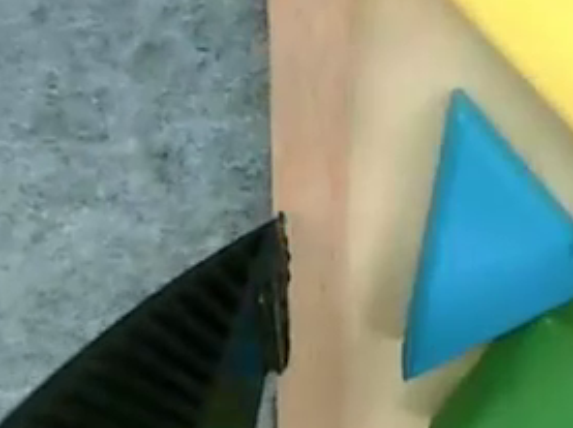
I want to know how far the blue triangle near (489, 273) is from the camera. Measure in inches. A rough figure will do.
Roughly 5 inches.
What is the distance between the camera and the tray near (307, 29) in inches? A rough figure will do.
Maybe 4 inches.
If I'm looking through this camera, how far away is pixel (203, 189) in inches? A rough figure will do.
Around 5 inches.
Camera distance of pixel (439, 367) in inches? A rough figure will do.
Estimated at 6 inches.
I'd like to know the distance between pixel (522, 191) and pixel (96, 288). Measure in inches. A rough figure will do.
About 3 inches.
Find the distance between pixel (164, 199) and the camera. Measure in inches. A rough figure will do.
Depth: 5 inches.
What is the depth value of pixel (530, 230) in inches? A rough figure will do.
Roughly 5 inches.
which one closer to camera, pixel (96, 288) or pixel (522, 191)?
Going with pixel (522, 191).
